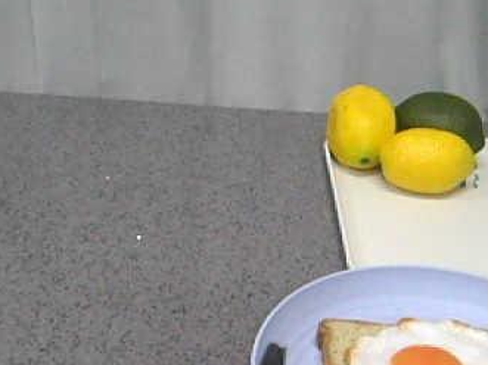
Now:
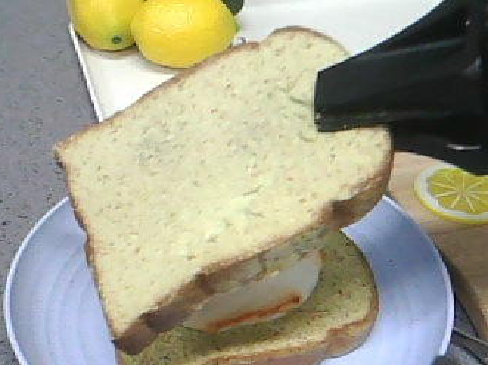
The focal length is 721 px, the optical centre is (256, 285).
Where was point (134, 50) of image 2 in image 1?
[377, 171]
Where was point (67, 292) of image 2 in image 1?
[296, 361]
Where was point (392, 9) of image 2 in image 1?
out of view
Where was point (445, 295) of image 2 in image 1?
out of view
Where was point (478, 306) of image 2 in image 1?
out of view
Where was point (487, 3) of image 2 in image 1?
out of view
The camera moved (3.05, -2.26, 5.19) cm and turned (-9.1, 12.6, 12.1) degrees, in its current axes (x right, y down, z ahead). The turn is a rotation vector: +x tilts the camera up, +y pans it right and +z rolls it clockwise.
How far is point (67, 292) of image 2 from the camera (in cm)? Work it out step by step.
Same point in image 1: (296, 361)
Lens distortion: small
Corrected for the turn = (296, 361) rotated by (9.1, -12.6, -12.1) degrees = (140, 254)
Parallax in x = 140 − 67 = 73 px
Pixels from centre = 140 − 256 = -116 px
Depth = (focal length × move right − pixels from centre × move ahead) ÷ parallax = (721 × 3.05 − (-116) × 5.19) ÷ 73 = (2199.05 − (-602.04)) ÷ 73 = 2801.09 ÷ 73 = 38.4 cm
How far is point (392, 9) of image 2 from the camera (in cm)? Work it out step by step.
Same point in image 1: out of view, so can't triangulate
Estimated depth ≈ 68.1 cm
